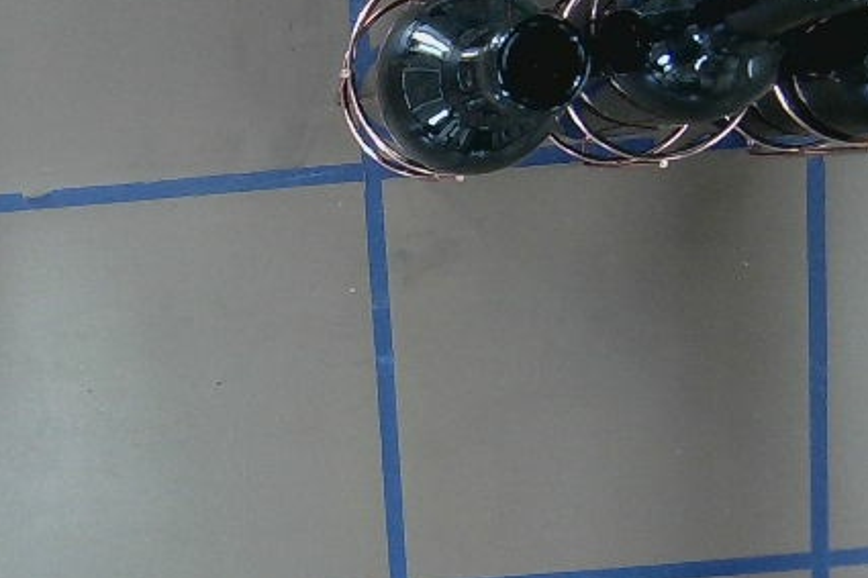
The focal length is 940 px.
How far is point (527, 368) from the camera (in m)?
0.520
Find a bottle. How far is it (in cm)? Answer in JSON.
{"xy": [476, 76], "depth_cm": 28.0}
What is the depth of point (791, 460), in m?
0.523
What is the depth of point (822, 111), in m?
0.378
